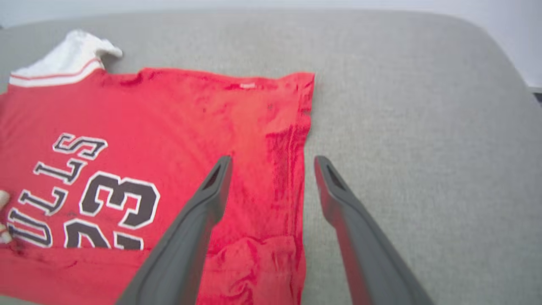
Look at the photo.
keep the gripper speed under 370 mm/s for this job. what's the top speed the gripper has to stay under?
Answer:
370 mm/s
What's the camera depth reading for point (93, 289)? No need to be exact.
Answer:
17 centimetres
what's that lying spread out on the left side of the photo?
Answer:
it's a red bulls jersey with the number 23 on it.
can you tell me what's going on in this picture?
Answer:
a red bulls 23 shirt is lying on a grey surface with a rounded corner, with two dark gripper fingers reaching in from the bottom.
depth of the garment at (170, 119)
No need to be exact.
Answer:
23 centimetres
Which one is deeper in the image, point (336, 47) or point (55, 277)?
Answer:
point (336, 47)
Give the depth of point (194, 54) relative to the camera. No need to be exact.
Answer:
29 centimetres
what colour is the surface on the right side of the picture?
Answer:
light grey
